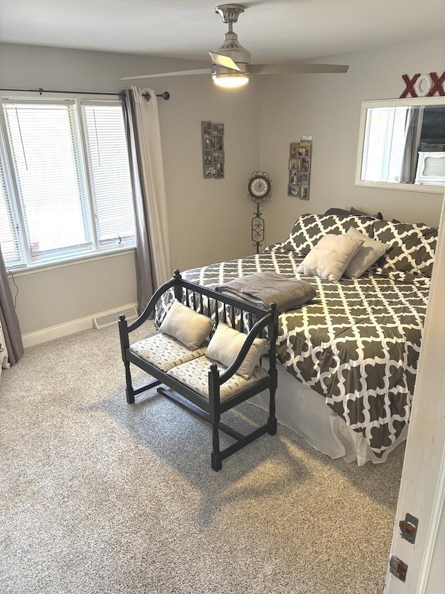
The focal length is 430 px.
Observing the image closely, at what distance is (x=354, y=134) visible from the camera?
168 inches

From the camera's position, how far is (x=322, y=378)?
98.4 inches

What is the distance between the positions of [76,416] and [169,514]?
3.75 ft

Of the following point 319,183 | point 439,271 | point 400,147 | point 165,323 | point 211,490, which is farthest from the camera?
point 319,183

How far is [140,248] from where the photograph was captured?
4.41 m

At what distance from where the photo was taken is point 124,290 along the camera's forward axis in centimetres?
457

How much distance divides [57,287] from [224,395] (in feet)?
7.78

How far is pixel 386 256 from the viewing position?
3.56 meters

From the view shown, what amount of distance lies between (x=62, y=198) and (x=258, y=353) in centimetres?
253

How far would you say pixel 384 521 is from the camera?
2150 millimetres

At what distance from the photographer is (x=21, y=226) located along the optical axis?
3.78m

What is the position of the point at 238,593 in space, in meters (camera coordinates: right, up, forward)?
(0.07, -1.26, 1.83)

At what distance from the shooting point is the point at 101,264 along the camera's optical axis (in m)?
4.34

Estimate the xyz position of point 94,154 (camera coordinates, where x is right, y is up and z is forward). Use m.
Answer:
(-1.21, 1.34, 4.06)

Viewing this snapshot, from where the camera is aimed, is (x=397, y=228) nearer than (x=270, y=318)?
No

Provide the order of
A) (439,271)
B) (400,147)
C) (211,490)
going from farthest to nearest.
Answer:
(400,147) > (211,490) > (439,271)

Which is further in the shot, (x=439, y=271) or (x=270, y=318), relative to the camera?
(x=270, y=318)

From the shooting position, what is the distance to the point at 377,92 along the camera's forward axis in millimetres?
3973

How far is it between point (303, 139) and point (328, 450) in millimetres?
3429

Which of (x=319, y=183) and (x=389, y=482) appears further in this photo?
(x=319, y=183)

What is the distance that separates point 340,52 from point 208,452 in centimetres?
374

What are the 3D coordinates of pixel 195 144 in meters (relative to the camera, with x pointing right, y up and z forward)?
(-0.30, 1.66, 4.68)

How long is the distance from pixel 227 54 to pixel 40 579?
9.14 feet
